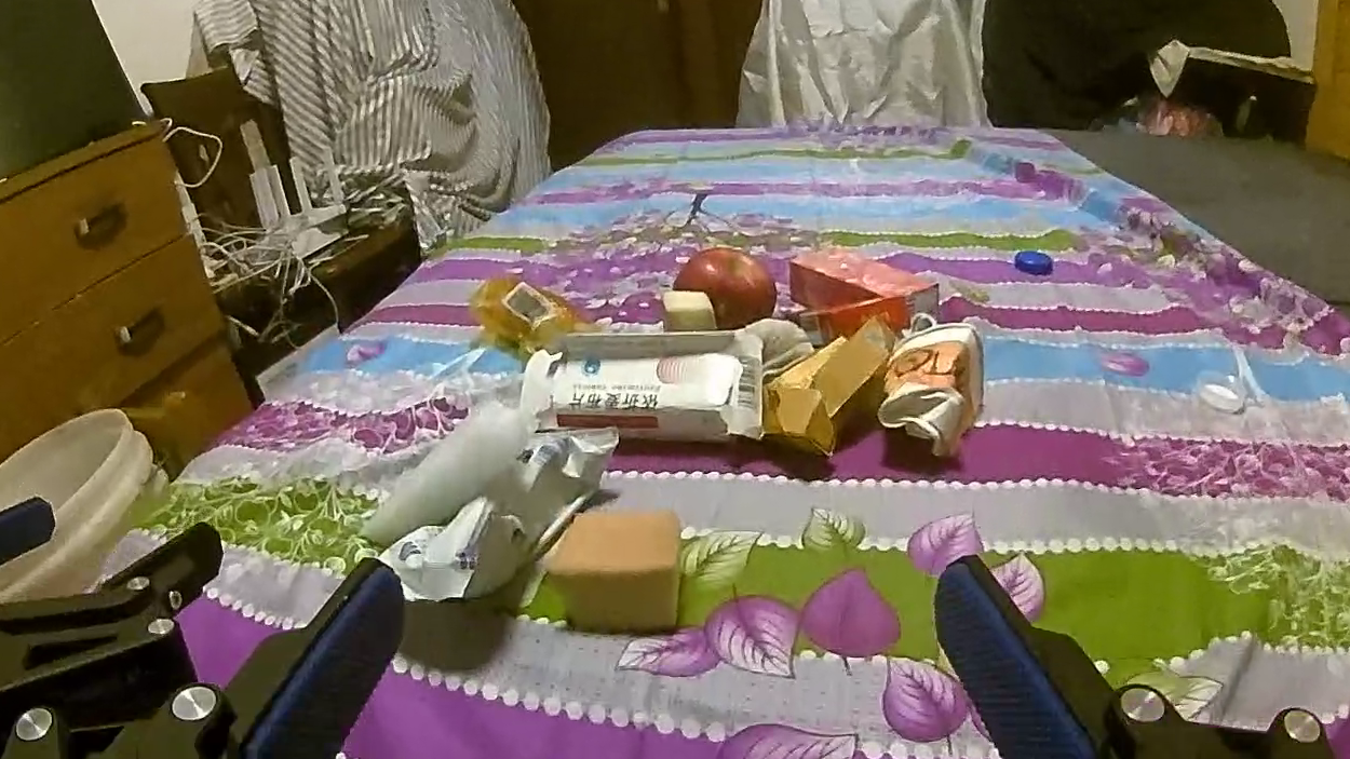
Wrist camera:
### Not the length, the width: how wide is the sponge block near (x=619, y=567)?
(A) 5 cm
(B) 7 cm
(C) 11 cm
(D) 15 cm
(A)

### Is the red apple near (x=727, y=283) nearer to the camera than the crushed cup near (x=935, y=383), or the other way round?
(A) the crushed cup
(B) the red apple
(A)

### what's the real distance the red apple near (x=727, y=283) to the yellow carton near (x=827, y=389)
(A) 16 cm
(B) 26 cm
(A)

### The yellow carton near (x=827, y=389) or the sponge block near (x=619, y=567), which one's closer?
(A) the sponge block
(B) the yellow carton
(A)

